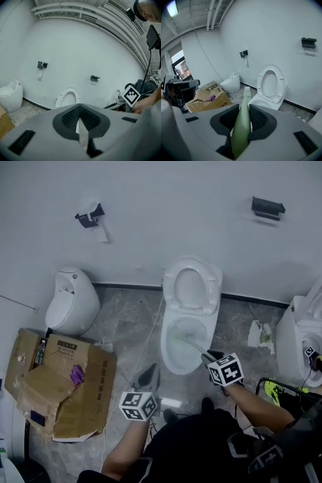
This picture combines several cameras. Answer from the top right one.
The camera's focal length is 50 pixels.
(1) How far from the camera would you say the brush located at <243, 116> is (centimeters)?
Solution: Approx. 8.8 cm.
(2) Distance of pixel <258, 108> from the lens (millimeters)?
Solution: Approx. 82 mm.
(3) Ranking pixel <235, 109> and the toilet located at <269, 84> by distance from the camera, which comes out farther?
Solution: The toilet located at <269, 84>.
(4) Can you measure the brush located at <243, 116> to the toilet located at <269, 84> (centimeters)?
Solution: Approx. 58.9 cm.
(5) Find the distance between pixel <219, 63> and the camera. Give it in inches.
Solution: Approx. 68.6 in.
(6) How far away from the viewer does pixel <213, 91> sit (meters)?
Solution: Approx. 1.103 m.
